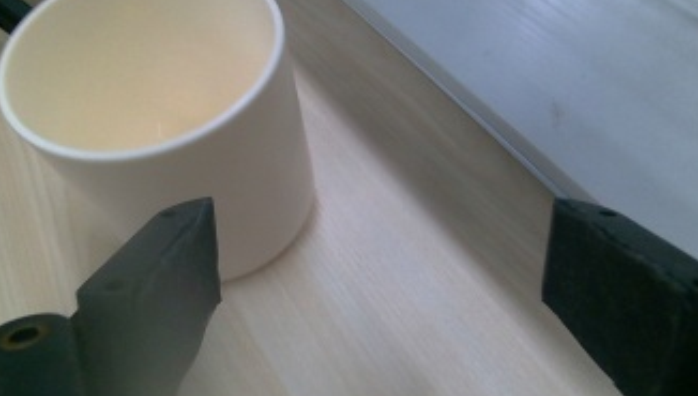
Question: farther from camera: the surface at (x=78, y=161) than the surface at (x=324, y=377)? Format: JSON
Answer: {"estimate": false}

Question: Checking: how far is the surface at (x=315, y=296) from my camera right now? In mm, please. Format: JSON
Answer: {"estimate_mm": 186}

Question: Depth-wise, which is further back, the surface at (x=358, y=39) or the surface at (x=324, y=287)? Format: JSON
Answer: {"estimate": "surface at (x=358, y=39)"}

